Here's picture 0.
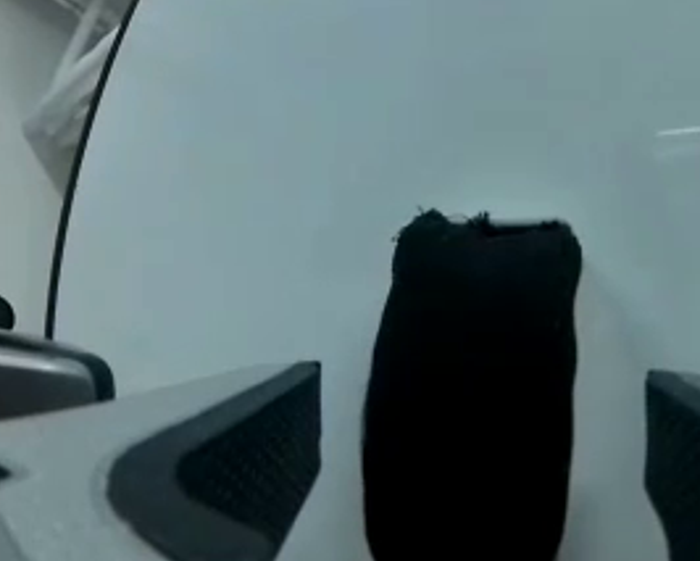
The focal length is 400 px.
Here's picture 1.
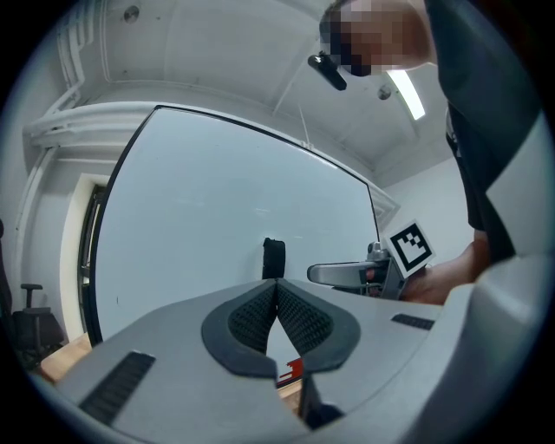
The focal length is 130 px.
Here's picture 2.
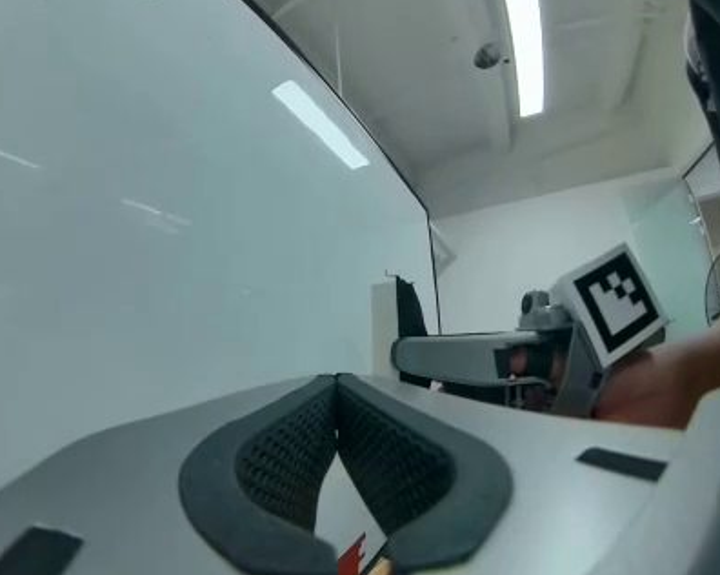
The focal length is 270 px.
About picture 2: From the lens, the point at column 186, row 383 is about 0.185 m away.
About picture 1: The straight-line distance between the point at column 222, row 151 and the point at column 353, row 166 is 2.790 m.
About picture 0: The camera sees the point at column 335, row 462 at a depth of 0.171 m.
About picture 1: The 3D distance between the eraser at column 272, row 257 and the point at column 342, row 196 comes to 0.490 m.
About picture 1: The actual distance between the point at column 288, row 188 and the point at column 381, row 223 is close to 2.854 m.
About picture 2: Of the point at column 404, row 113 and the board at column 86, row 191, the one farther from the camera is the point at column 404, row 113.
